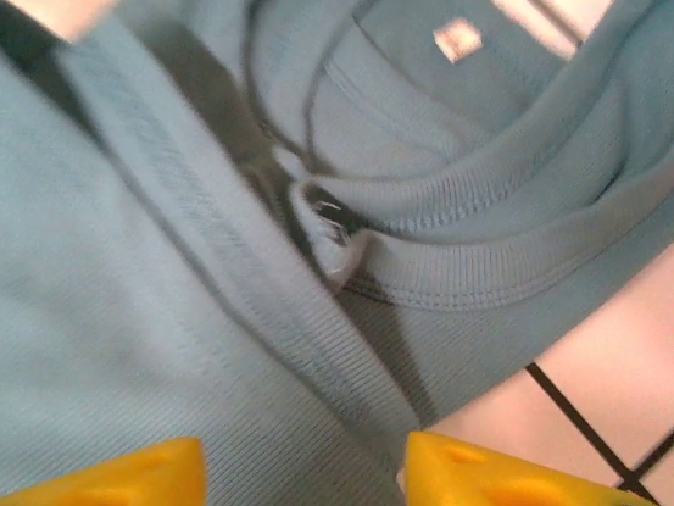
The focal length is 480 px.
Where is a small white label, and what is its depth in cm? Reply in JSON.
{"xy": [457, 40], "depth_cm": 17.8}
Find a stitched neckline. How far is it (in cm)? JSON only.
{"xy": [475, 273], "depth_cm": 15.9}
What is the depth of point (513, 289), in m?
0.158
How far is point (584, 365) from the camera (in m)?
0.153
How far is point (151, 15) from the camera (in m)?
0.178
